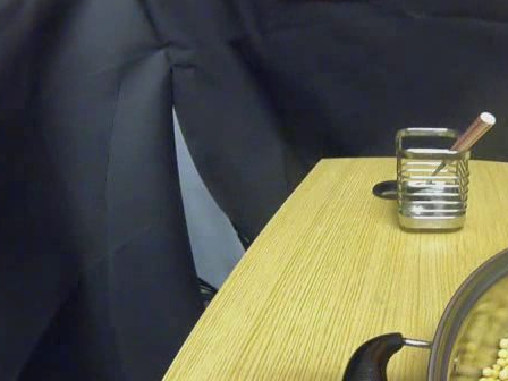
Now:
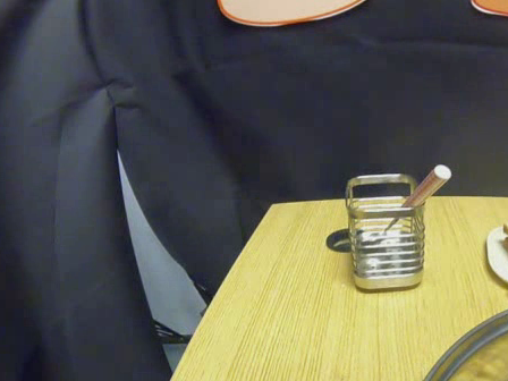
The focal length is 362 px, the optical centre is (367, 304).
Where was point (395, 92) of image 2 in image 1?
[444, 61]
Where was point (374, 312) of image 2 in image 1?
[416, 249]
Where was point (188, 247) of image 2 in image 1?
[235, 197]
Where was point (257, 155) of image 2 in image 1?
[308, 116]
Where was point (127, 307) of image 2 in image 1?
[170, 252]
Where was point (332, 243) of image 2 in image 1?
[379, 192]
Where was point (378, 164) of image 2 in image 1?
[425, 124]
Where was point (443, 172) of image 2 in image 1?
[489, 119]
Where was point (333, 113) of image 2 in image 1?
[385, 78]
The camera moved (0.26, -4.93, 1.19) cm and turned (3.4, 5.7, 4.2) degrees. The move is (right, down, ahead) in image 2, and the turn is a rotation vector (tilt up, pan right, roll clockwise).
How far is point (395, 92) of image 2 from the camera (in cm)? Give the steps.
Same point in image 1: (444, 61)
Lens distortion: too large to triangulate
Depth ≈ 46.8 cm
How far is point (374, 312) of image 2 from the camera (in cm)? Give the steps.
Same point in image 1: (416, 249)
Lens distortion: too large to triangulate
Depth ≈ 34.0 cm
